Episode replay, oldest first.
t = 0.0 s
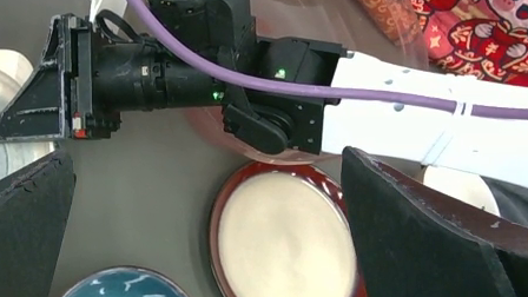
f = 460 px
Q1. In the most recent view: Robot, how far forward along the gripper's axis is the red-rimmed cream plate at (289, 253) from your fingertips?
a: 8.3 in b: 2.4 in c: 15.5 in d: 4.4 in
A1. d

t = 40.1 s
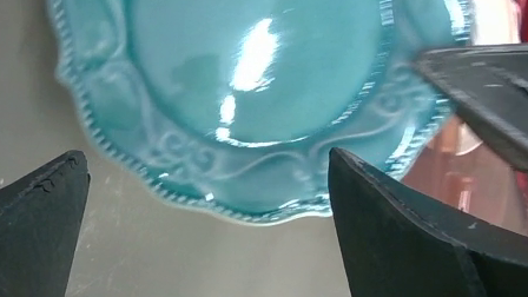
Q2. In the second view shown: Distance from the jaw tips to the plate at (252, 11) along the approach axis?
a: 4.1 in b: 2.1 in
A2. a

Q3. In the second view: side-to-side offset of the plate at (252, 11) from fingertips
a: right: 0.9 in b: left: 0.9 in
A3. a

